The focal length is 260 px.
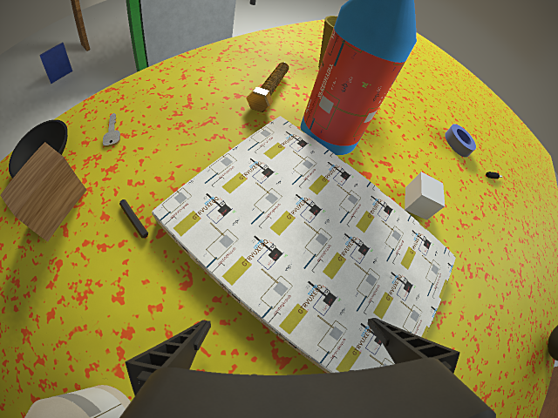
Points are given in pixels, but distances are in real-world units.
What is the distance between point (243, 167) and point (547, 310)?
0.48 meters

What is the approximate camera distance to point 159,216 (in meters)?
0.18

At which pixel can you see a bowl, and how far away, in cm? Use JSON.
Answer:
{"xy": [35, 139], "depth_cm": 19.5}

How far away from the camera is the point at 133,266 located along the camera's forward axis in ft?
0.57

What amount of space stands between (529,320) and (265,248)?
37.3 cm

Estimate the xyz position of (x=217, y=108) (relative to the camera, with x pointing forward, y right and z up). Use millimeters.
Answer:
(267, -68, 112)

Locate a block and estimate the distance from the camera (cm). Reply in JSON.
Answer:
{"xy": [424, 196], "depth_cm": 22.1}

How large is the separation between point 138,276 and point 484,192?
1.428ft

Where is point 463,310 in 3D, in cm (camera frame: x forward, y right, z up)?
(20.3, 18.8, -10.4)

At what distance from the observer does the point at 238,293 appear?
0.540ft

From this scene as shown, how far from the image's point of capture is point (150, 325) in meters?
0.15

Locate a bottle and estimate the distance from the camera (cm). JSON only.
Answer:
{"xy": [358, 70], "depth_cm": 17.5}

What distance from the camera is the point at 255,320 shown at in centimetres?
17.3

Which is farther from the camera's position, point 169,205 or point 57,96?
point 57,96

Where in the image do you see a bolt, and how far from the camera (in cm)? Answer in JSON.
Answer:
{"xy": [262, 96], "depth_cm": 25.4}

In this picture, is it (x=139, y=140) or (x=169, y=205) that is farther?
(x=139, y=140)

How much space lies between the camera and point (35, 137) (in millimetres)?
194

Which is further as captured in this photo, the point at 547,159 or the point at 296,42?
the point at 547,159

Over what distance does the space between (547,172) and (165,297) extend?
872mm

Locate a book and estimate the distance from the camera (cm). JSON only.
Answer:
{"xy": [309, 247], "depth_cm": 19.0}

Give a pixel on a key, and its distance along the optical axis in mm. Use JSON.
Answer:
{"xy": [112, 133], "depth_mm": 223}

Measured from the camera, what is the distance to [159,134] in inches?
9.29

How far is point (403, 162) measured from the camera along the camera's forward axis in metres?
0.28
